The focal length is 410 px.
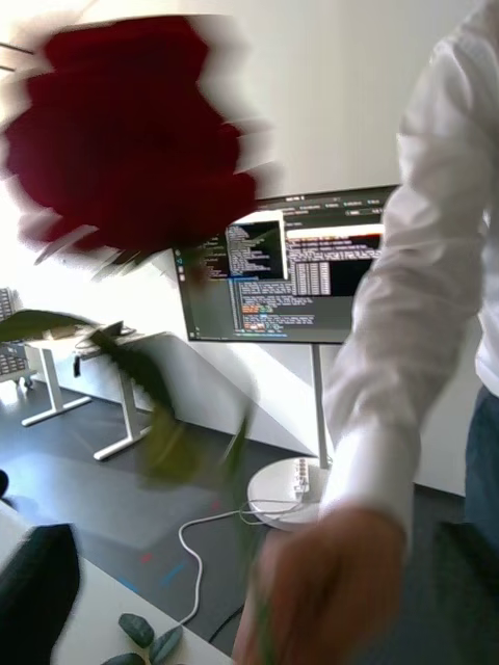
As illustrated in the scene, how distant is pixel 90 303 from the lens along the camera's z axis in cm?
332.0

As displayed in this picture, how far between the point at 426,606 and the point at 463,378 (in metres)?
0.885

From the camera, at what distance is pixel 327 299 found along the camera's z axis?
5.651 ft

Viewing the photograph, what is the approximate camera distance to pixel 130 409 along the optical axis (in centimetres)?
273.4

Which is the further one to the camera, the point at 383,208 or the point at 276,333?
the point at 276,333

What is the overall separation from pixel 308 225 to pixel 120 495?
66.63 inches

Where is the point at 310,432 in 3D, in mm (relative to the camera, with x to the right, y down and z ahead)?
(369, 553, 2284)

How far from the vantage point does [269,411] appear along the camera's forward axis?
2.434 m

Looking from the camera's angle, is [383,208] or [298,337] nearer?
[383,208]

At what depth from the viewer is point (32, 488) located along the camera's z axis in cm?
233.0

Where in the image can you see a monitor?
(281, 270)

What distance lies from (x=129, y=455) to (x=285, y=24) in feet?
7.989

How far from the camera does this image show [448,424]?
72.09 inches

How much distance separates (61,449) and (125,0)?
2677mm

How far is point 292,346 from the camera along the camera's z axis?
221.0 centimetres

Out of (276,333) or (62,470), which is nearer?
(276,333)

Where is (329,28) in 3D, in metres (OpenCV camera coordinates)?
(0.326, -1.176, 1.554)

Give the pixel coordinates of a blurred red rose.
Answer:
[135,135]

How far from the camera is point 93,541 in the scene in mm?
1838
